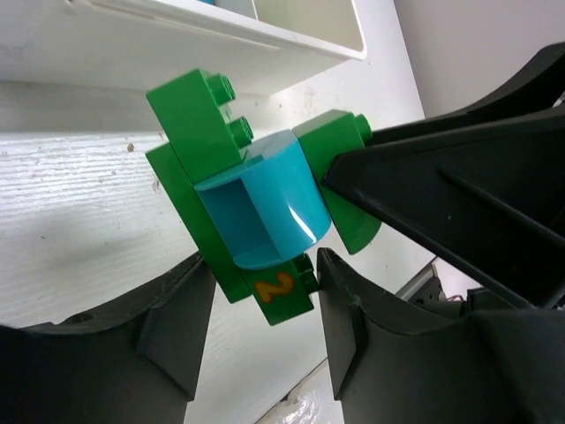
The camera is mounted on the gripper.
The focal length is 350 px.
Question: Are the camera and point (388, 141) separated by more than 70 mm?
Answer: Yep.

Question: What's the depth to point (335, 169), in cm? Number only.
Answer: 11.7

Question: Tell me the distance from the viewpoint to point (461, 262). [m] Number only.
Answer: 0.119

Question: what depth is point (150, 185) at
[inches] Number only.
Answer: 8.8

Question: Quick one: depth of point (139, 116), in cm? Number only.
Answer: 22.5

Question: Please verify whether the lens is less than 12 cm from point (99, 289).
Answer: Nope.

